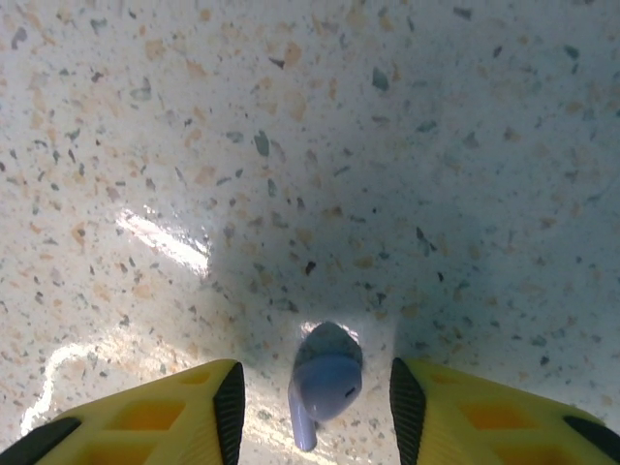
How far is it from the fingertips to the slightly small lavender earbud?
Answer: 0.4 cm
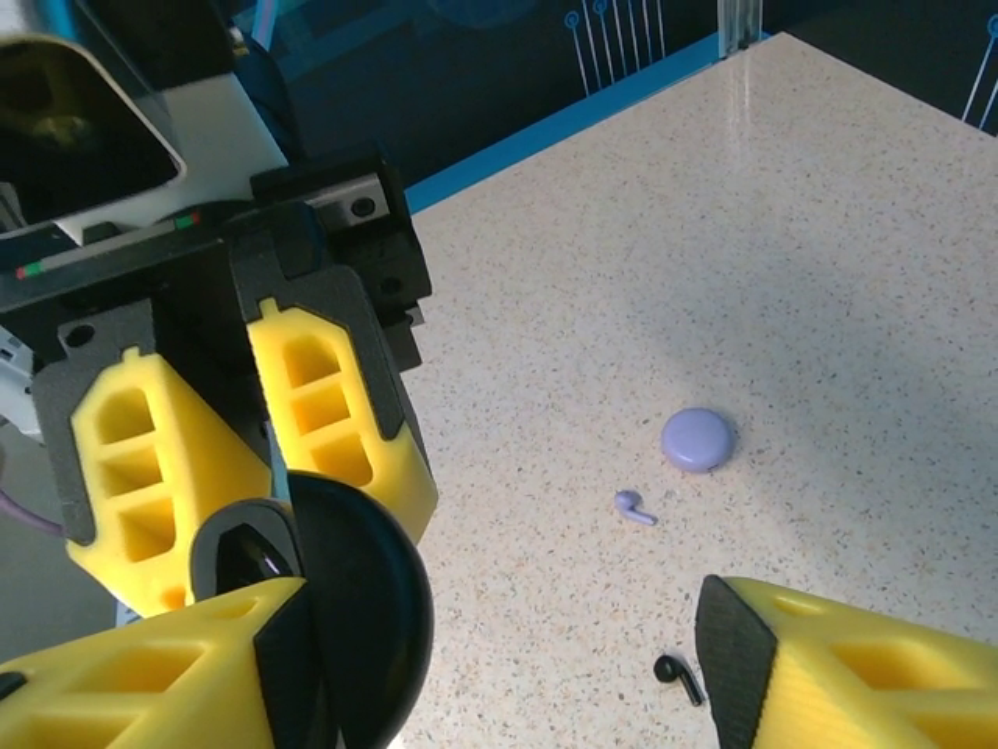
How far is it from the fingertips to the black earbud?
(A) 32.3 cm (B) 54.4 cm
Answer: (A)
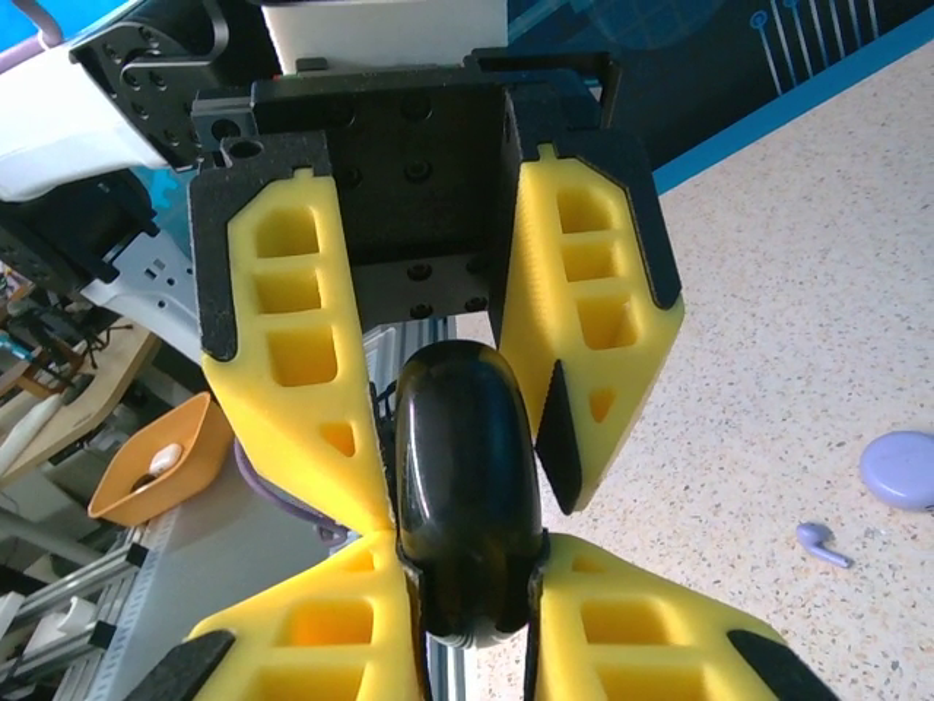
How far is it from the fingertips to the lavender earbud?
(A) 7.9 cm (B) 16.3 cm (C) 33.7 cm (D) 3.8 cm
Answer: (C)
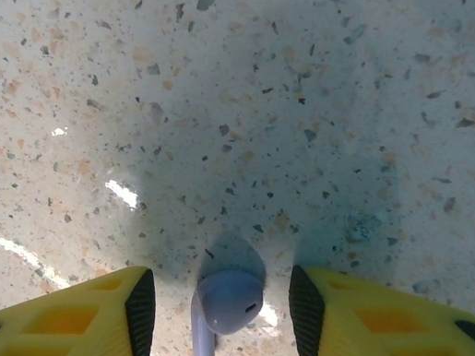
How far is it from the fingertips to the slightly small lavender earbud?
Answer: 0.7 cm
